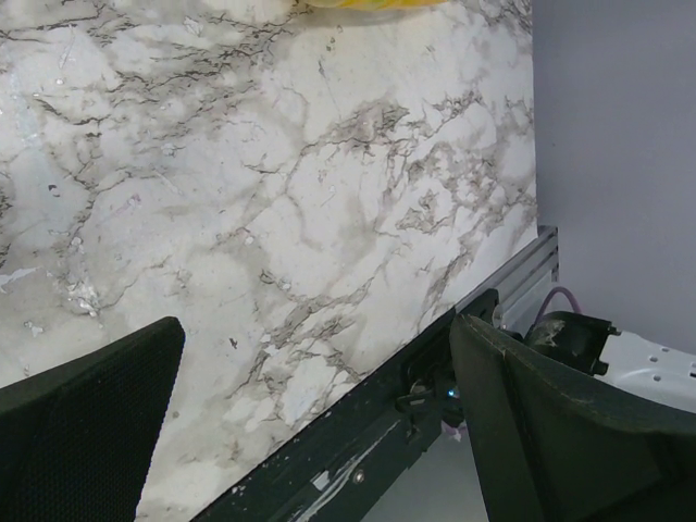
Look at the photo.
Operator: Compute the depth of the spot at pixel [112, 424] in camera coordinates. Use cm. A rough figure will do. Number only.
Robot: 10
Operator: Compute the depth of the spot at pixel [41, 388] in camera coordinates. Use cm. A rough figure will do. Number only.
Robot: 9
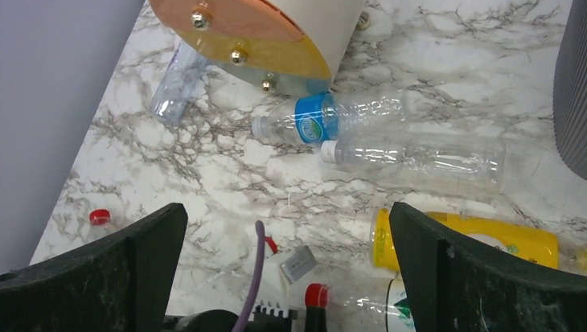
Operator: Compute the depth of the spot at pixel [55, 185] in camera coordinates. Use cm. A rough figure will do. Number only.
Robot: 77
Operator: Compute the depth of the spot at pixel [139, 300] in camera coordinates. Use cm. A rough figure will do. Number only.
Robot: 11
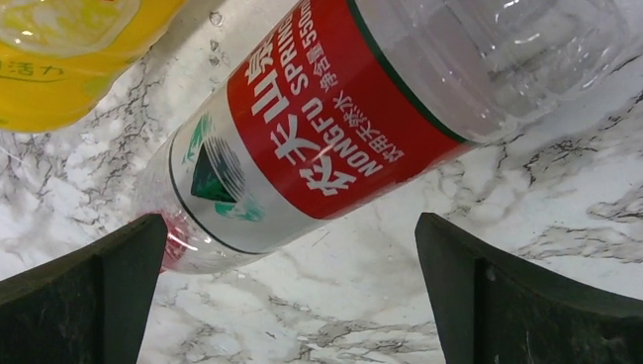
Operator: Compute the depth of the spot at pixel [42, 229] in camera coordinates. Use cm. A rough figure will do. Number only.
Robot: 32
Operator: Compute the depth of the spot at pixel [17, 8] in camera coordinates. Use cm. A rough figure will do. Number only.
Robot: 10
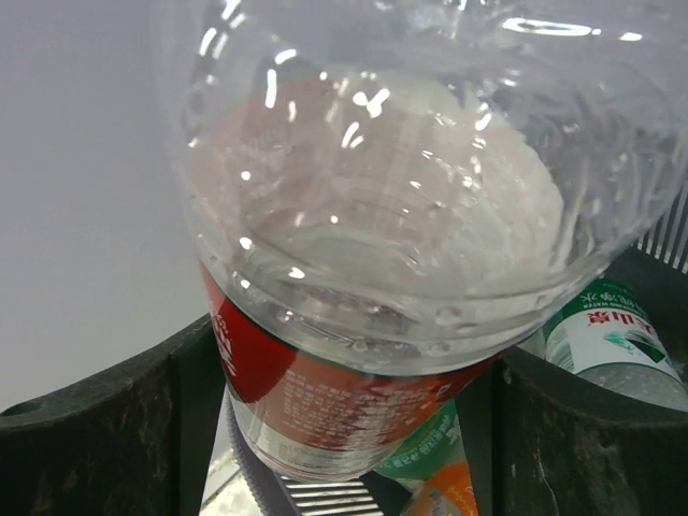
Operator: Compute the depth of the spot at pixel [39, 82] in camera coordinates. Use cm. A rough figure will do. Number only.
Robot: 26
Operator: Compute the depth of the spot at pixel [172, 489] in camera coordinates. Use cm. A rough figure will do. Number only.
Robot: 10
